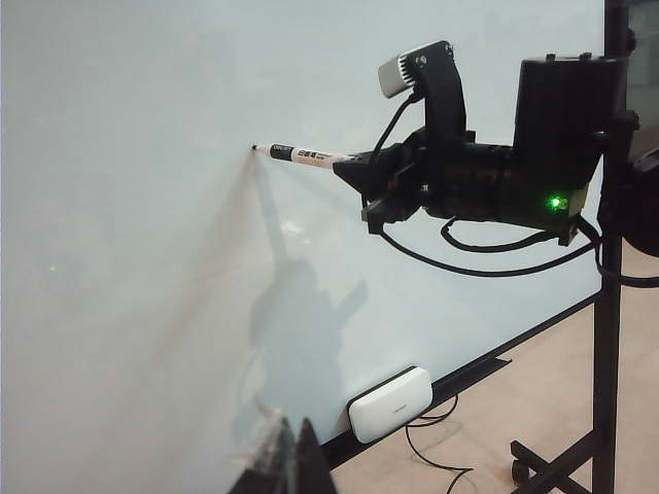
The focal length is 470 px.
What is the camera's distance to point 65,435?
470mm

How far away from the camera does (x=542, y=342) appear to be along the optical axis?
1.891m

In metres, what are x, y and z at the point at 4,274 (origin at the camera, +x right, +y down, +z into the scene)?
(-0.296, 0.023, 0.415)

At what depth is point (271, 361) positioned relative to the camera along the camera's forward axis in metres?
0.567

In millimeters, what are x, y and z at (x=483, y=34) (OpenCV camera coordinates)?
(189, -279, 613)

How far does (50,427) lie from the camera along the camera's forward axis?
46.2cm

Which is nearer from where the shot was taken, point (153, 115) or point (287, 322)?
point (153, 115)

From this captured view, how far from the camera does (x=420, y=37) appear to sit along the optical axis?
56.8 cm

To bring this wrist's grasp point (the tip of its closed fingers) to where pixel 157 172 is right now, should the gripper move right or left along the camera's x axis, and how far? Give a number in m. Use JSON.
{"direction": "left", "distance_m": 0.168}

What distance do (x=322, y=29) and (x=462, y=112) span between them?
0.753 ft

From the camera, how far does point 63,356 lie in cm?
45.4

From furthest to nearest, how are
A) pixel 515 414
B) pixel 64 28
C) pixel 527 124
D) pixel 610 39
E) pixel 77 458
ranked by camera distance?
pixel 515 414 > pixel 610 39 > pixel 77 458 > pixel 64 28 > pixel 527 124

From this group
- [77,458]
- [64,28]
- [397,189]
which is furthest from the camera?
[77,458]

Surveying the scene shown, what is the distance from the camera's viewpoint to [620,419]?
4.721ft

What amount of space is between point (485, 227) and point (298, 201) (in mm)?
306

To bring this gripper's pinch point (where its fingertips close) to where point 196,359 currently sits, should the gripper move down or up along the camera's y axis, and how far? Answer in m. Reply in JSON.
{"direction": "down", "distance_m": 0.086}

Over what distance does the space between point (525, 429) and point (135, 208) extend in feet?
4.686

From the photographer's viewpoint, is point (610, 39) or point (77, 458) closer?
point (77, 458)

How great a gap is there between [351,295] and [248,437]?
0.705ft

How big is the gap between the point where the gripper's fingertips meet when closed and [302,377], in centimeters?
51.5

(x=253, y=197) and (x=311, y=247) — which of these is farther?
(x=311, y=247)

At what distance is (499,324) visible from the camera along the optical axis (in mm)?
756

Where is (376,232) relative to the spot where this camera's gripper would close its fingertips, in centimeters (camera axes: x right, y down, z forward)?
(3.7, -5.0, 24.1)

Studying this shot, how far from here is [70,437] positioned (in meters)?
0.473

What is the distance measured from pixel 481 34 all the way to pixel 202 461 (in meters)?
0.635

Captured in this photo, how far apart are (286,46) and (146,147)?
179 millimetres

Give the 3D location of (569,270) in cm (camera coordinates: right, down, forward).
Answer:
(40.2, 3.8, 81.6)
